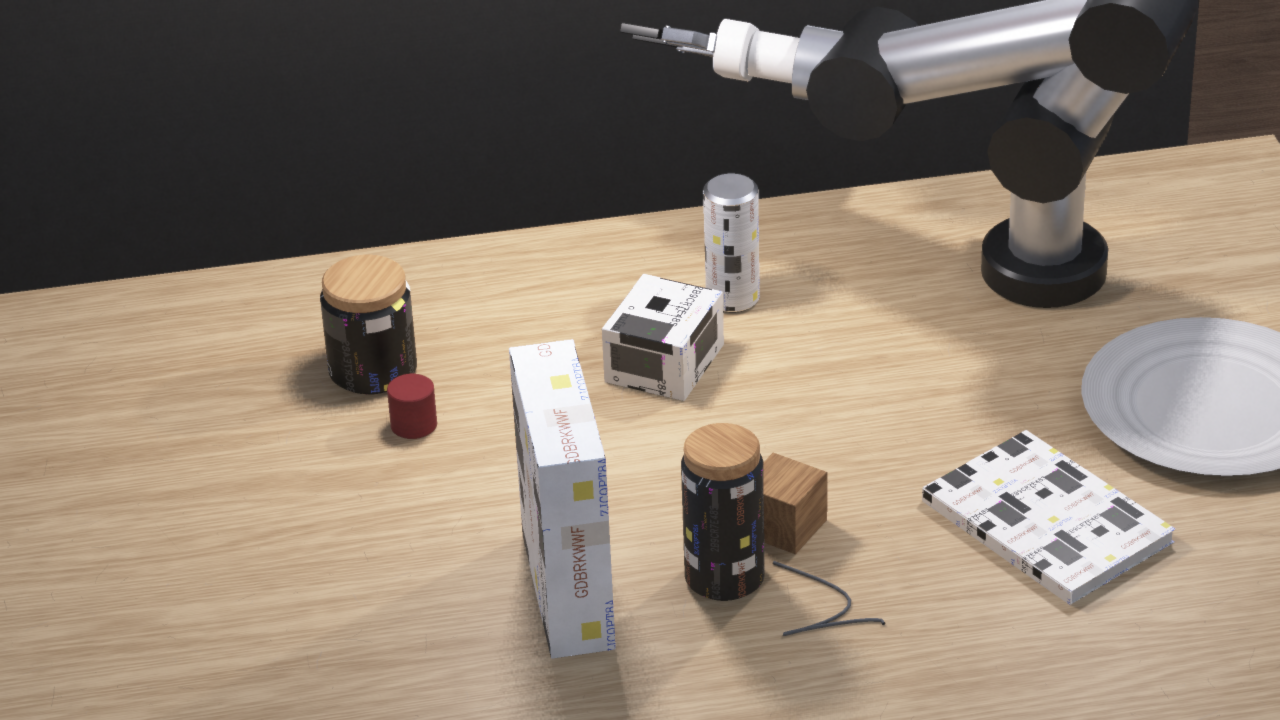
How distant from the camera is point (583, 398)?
8.579 feet

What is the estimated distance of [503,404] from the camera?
2959 mm

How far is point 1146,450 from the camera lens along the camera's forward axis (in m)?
2.847

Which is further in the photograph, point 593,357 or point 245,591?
point 593,357

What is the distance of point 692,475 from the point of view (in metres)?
2.650

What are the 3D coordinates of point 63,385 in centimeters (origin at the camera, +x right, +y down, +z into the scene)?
(-55.6, 2.5, 300.7)

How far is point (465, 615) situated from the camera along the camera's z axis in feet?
8.914

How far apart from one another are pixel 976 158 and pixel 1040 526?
0.914m

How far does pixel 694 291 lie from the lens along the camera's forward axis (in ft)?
9.799

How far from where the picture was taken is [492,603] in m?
2.729

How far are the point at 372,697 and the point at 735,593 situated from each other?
0.328m

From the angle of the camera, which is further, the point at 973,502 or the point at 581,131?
the point at 581,131

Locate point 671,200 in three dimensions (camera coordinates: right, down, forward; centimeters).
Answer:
(3.6, -18.2, 355.4)

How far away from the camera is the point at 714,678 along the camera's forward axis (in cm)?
264.1

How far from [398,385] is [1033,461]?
592 millimetres

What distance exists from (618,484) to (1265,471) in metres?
0.585

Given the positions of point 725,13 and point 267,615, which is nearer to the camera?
point 267,615

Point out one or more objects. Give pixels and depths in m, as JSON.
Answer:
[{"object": "plate", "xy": [1191, 394], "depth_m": 2.929}]
